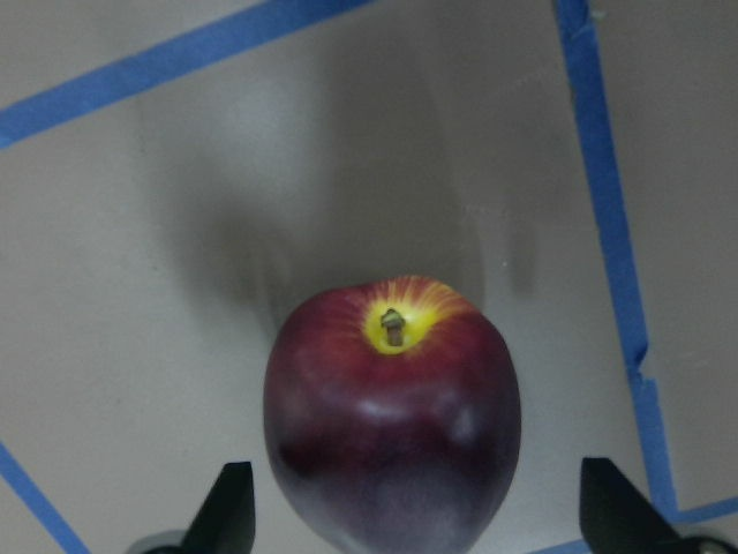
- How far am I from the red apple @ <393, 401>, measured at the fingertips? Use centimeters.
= 4.2
